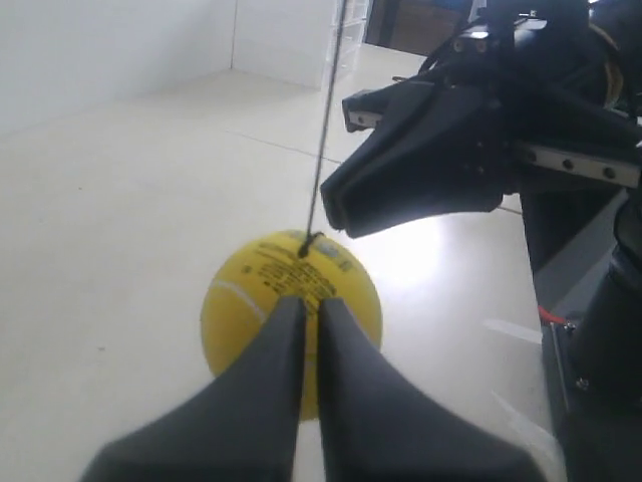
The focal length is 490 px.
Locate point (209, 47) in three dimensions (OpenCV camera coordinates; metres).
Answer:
(-0.246, -0.382, 1.112)

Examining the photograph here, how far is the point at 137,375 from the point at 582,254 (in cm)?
109.6

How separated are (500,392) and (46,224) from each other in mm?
466

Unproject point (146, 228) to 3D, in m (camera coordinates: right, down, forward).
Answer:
(-0.188, 0.011, 0.540)

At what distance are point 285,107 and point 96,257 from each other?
60.3cm

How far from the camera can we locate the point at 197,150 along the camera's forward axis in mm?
750

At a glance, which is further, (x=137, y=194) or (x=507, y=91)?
(x=137, y=194)

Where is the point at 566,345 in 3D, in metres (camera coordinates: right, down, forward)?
(0.213, 0.110, 0.430)

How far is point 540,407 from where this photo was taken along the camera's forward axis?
400 millimetres

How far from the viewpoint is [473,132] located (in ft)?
0.677

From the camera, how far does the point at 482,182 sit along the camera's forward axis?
21.6 cm

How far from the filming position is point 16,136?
2.305 ft

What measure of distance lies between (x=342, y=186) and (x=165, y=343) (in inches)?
9.98

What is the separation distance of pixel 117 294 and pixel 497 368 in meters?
0.338

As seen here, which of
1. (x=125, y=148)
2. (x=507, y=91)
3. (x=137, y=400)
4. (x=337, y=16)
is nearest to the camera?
(x=507, y=91)

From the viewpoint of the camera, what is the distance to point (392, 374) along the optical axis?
82 millimetres

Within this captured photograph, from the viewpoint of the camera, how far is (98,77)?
0.827m

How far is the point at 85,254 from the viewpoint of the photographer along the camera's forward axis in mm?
483

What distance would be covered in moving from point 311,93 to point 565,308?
0.761 meters

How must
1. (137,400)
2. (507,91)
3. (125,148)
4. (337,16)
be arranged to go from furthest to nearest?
(337,16), (125,148), (137,400), (507,91)

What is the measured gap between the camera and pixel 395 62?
1.641 m

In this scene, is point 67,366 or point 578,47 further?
point 67,366

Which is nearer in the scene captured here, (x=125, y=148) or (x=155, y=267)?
(x=155, y=267)
